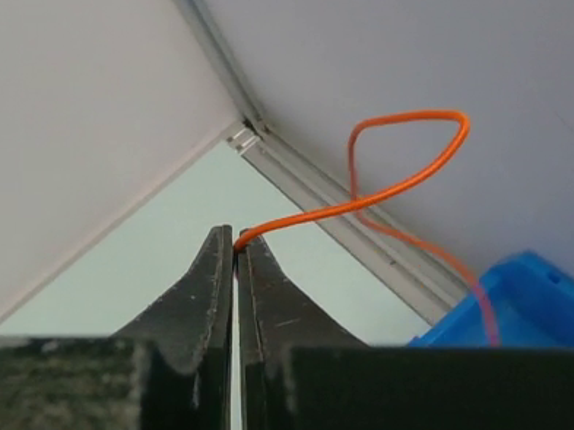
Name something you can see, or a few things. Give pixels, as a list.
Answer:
- orange cable (409,130)

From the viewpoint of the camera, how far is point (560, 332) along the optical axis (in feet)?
1.803

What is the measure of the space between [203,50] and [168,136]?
148mm

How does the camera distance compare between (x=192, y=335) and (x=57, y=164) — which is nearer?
(x=192, y=335)

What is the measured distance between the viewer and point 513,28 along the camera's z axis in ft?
1.116

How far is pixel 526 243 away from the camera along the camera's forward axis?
0.519 m

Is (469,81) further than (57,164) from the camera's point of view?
No

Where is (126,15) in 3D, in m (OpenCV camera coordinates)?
(-0.218, -0.271, 0.745)

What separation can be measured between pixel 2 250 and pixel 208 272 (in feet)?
2.740

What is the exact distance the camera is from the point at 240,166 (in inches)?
33.77

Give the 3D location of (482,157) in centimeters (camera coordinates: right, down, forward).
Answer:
(15.9, -4.8, 47.6)

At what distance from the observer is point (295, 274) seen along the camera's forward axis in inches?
28.34

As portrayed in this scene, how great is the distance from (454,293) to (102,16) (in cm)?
55.9

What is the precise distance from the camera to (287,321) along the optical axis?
3.44 inches

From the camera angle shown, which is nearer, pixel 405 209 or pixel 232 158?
pixel 405 209

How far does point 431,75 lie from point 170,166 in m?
0.564

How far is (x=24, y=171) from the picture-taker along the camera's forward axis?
78.4 cm

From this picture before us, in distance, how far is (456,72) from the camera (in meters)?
0.421
